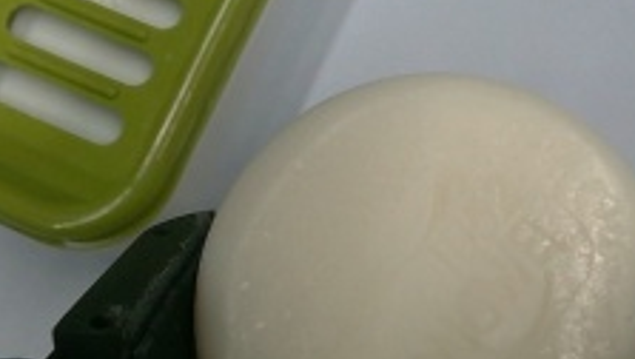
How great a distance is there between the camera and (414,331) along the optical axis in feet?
0.238

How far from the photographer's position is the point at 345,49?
179 millimetres

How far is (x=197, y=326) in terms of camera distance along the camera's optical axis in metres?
0.081

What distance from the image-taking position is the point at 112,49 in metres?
0.176

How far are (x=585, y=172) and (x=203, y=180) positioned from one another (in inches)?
4.61

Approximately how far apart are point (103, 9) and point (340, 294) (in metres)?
0.134

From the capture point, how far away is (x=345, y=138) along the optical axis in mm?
81

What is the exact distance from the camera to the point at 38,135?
0.169 m

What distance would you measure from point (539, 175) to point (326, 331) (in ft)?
0.108

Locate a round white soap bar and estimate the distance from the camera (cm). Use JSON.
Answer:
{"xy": [437, 314], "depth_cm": 7.3}

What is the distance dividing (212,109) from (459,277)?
8.7 cm

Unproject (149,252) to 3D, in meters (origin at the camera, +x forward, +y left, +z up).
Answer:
(0.084, 0.022, -0.010)

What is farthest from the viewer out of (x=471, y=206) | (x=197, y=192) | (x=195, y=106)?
(x=197, y=192)

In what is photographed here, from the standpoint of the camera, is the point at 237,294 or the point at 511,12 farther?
the point at 511,12

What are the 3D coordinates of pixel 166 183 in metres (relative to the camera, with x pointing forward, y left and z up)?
(0.141, 0.033, -0.001)

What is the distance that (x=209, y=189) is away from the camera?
0.566 feet

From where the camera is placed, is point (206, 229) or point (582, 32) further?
point (582, 32)

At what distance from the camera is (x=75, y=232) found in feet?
0.459
